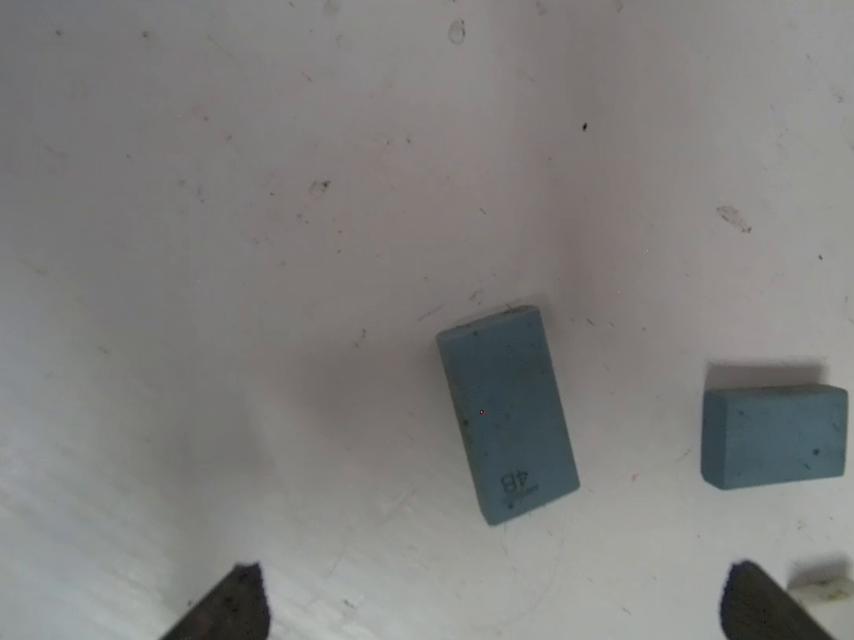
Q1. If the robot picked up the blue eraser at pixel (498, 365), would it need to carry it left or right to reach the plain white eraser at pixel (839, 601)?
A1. Right.

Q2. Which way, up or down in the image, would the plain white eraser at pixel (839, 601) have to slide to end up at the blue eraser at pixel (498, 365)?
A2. Up.

